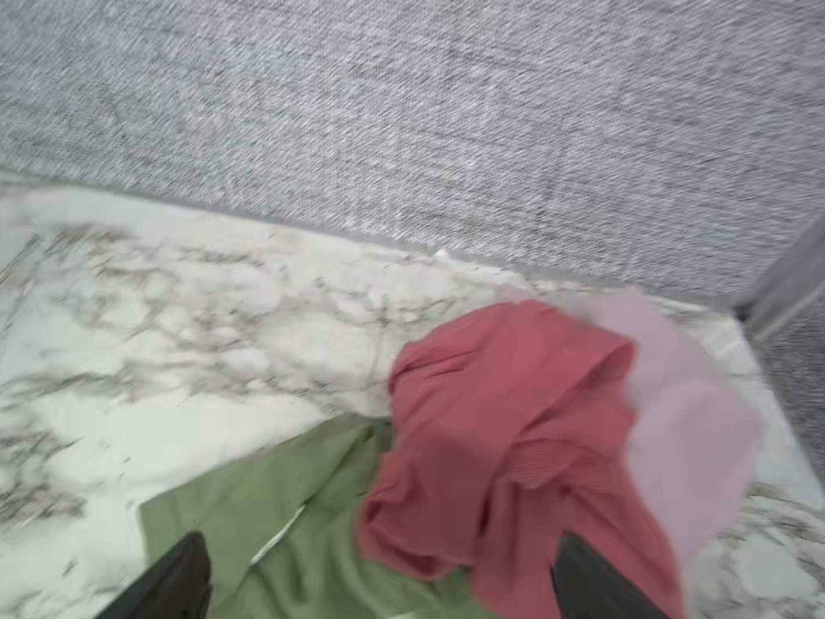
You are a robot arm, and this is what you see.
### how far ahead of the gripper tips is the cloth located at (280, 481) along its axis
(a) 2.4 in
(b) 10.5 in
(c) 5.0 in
(c)

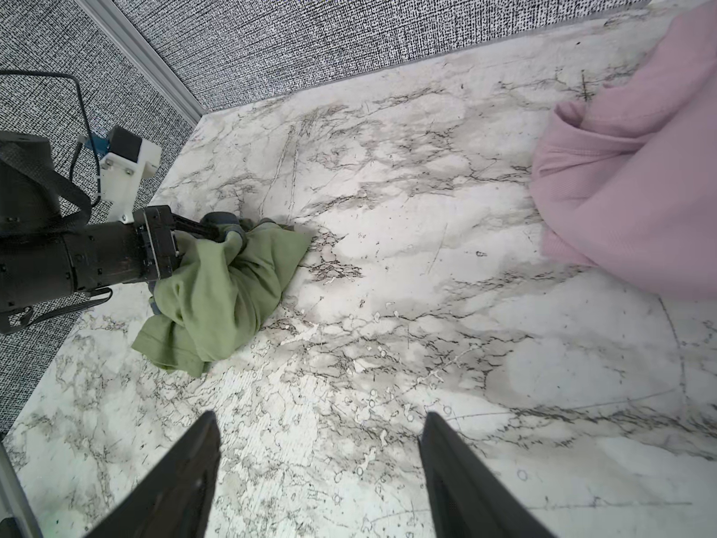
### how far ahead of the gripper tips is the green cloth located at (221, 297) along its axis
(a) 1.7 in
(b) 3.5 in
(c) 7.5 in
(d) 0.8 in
(c)

